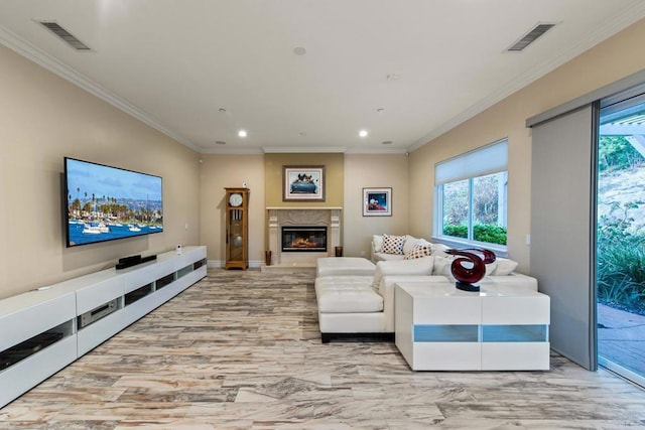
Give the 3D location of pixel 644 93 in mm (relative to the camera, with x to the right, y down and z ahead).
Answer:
(2375, -900, 2002)

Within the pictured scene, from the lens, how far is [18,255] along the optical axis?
2.41 meters

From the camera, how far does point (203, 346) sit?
9.09 ft

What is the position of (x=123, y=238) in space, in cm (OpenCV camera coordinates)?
(-267, 31, 364)

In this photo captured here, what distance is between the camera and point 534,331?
7.65 feet

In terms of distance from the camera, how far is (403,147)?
6449mm

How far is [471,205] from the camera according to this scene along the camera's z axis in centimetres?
446

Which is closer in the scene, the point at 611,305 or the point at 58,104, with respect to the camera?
the point at 611,305

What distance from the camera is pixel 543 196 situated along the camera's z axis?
9.11 ft

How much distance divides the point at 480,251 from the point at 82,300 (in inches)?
152

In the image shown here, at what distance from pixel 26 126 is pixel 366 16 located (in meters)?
3.14

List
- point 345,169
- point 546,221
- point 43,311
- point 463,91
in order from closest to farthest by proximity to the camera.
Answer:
point 43,311
point 546,221
point 463,91
point 345,169

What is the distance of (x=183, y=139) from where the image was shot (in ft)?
18.2

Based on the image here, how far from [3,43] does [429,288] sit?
426 cm

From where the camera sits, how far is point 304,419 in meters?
1.80

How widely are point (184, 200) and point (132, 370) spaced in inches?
153

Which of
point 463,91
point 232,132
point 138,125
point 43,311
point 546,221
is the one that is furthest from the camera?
point 232,132

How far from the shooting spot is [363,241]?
261 inches

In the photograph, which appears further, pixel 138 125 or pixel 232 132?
pixel 232 132

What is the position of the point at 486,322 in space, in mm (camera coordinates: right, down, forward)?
(1390, 915, 2303)

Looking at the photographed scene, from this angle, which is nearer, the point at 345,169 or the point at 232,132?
the point at 232,132

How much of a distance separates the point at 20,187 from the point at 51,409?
187 cm

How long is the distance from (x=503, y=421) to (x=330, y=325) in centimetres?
155
